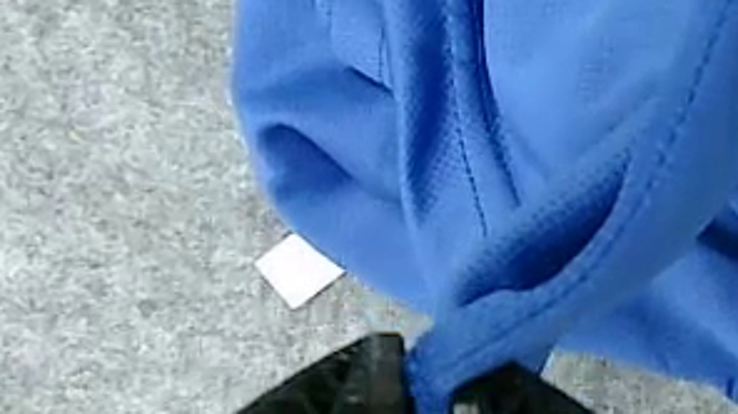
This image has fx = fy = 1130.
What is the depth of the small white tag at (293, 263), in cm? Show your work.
Real size ≈ 1.5 cm
Opposite edges: (277, 245), (319, 293)
Size in pixels = √((319 - 277)² + (293 - 245)²) = 64 px
Depth = focal length × real size / size in pixels = 1130 × 1.5 / 64 = 26.5 cm
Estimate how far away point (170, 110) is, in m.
0.25
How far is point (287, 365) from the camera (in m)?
0.26
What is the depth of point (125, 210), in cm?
25.3
